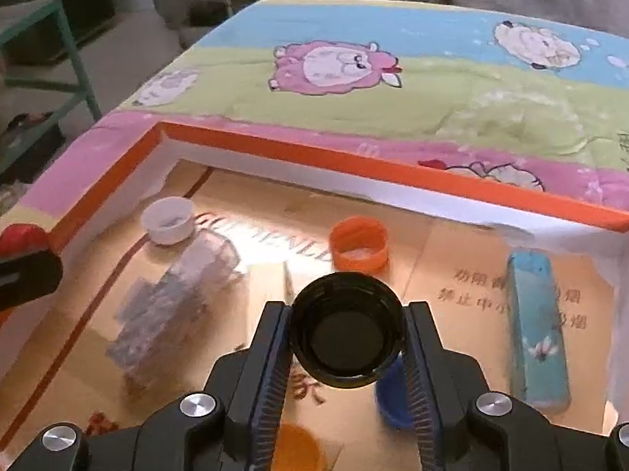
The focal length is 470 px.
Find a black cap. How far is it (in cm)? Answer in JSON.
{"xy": [348, 340], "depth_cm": 11.9}
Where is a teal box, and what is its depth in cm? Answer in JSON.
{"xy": [537, 326], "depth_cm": 18.3}
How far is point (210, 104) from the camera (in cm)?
36.7
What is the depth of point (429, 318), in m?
0.110
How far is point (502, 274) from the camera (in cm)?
22.2
